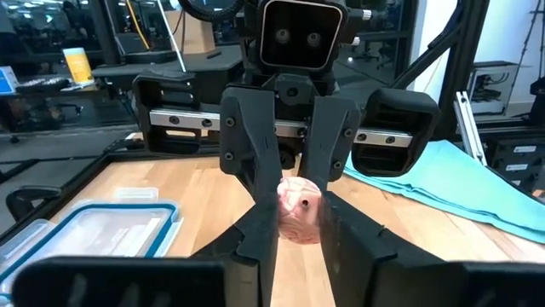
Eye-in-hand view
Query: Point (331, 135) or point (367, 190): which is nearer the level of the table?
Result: Of point (331, 135) and point (367, 190), point (367, 190) is lower.
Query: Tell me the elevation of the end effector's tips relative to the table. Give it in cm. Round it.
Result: The tool tip's height over the table is 20 cm.
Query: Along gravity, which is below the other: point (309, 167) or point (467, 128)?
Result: Of point (309, 167) and point (467, 128), point (467, 128) is lower.
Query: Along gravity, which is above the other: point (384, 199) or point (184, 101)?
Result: Of point (384, 199) and point (184, 101), point (184, 101) is higher.
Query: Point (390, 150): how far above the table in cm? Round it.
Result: Point (390, 150) is 17 cm above the table.
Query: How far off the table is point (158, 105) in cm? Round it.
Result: Measured up from the table, point (158, 105) is at 22 cm.
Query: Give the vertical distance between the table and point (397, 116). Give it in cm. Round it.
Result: Relative to the table, the height of point (397, 116) is 20 cm.
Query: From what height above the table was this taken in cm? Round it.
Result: The lens's height over the table is 27 cm.
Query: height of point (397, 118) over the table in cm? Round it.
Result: Measured up from the table, point (397, 118) is at 20 cm.
